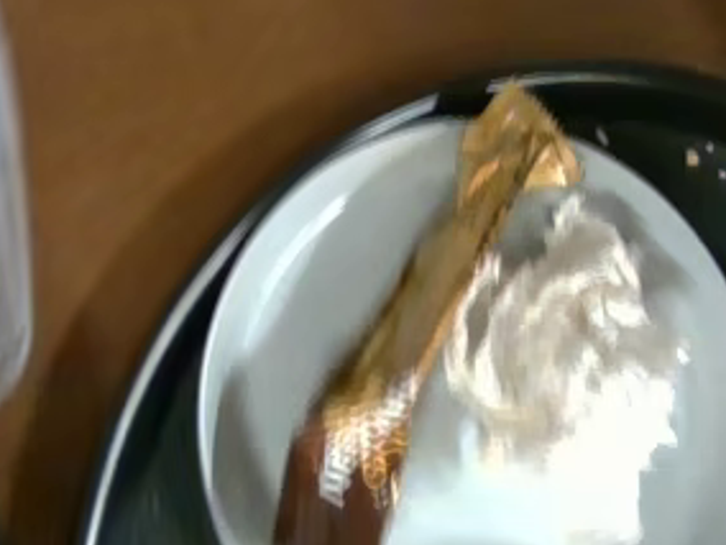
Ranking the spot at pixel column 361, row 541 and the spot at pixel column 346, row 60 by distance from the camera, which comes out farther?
the spot at pixel column 346, row 60

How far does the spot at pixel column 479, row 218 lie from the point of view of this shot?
about 25.3 centimetres

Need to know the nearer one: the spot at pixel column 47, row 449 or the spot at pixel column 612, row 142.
the spot at pixel column 47, row 449

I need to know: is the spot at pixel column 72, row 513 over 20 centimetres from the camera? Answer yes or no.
yes

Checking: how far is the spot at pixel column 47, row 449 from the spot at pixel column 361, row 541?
about 10.1 centimetres

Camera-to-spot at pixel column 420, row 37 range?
about 30.8 centimetres

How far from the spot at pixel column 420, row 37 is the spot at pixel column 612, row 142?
about 8.2 centimetres

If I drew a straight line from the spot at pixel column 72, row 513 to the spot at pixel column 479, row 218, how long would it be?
about 15.3 centimetres

